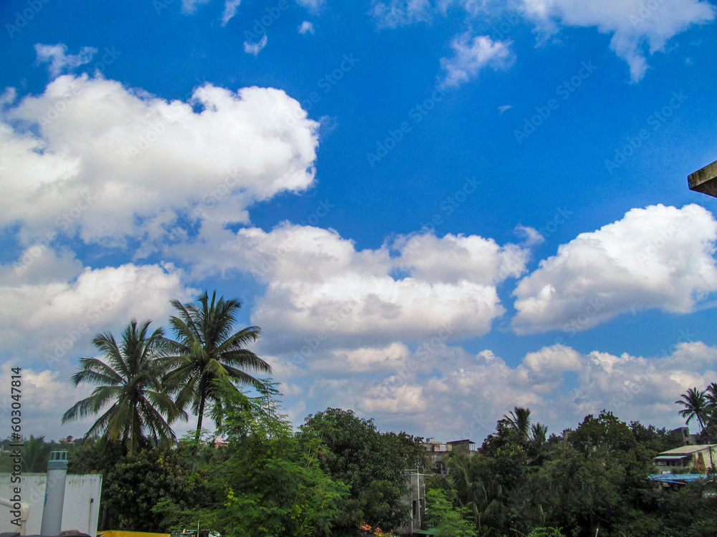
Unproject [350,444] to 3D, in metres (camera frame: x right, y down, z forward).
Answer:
(-0.42, 9.97, 26.73)

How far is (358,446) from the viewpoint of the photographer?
2666cm

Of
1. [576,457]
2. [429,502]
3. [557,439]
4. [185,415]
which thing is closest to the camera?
[185,415]

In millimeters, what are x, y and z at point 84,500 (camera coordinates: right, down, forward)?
(-10565, 8987, 18312)

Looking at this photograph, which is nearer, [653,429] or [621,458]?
[621,458]

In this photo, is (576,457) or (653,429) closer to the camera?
(576,457)

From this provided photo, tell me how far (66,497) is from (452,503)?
19843 millimetres

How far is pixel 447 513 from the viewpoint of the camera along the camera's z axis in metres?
24.3

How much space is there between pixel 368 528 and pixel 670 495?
1632 centimetres

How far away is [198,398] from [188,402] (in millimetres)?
723

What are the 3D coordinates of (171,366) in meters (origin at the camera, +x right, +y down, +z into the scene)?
(-9.24, 4.84, 23.45)

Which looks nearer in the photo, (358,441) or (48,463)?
(48,463)

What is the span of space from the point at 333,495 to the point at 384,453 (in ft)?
55.4

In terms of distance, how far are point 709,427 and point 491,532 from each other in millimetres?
20876

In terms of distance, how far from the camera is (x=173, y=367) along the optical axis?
24.0 m

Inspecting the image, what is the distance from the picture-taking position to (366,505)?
82.1 feet

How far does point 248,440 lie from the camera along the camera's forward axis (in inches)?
404

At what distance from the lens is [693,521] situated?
74.5 feet

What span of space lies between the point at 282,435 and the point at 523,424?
41.0 metres

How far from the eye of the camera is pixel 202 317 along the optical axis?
25.1 meters

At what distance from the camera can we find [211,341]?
976 inches

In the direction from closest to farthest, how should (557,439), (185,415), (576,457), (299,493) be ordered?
(299,493), (185,415), (576,457), (557,439)

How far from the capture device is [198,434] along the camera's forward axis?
12.7 meters
